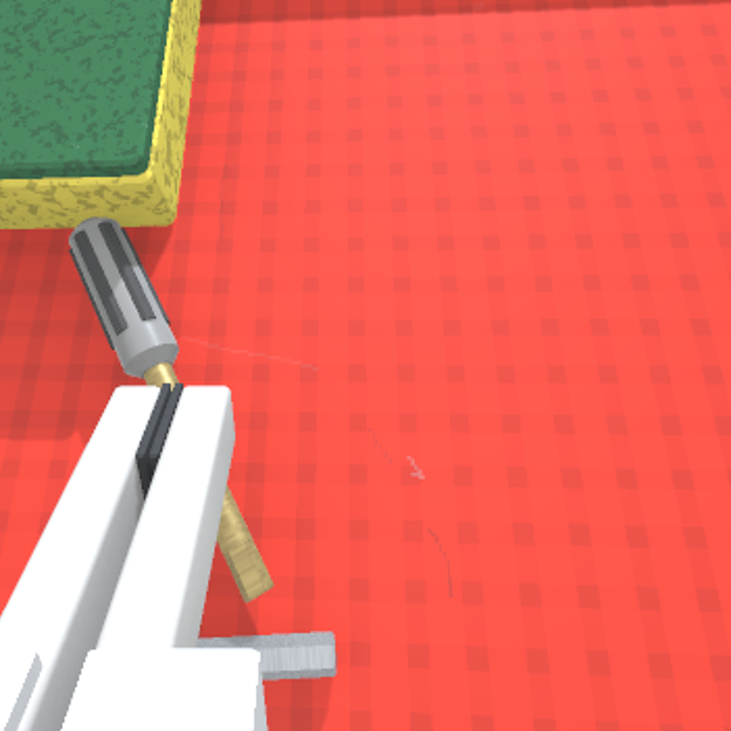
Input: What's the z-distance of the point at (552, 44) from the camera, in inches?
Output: Around 6.8 in.
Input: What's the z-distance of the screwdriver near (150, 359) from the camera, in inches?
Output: Around 5.1 in.
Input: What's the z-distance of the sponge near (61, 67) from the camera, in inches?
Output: Around 5.1 in.
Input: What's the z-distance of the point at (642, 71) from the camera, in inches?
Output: Around 6.7 in.
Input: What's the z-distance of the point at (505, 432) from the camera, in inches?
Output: Around 5.5 in.
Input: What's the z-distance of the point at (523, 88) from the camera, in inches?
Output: Around 6.6 in.
